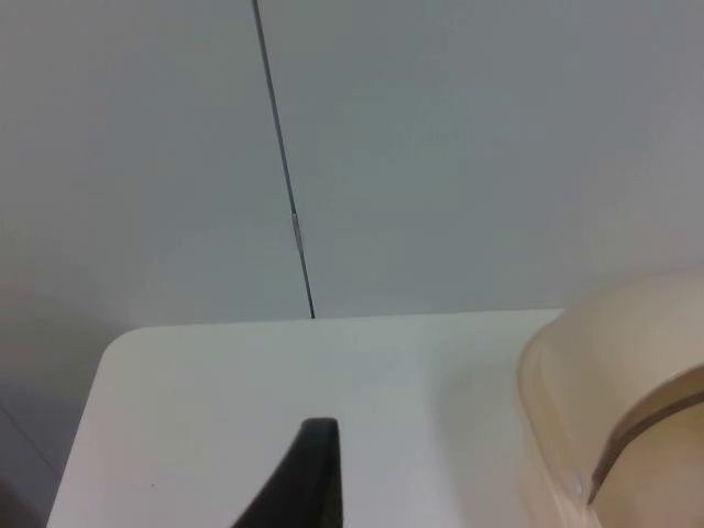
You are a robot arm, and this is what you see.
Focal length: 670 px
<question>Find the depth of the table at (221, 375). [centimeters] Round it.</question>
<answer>66</answer>
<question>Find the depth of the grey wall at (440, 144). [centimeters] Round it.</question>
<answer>54</answer>
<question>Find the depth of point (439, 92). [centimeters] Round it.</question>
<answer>50</answer>
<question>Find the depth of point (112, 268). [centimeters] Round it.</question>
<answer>64</answer>
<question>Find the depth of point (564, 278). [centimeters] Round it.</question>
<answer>66</answer>
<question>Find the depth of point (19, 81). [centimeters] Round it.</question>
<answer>50</answer>
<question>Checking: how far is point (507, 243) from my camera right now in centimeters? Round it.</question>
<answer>62</answer>
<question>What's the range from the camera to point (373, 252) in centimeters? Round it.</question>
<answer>63</answer>
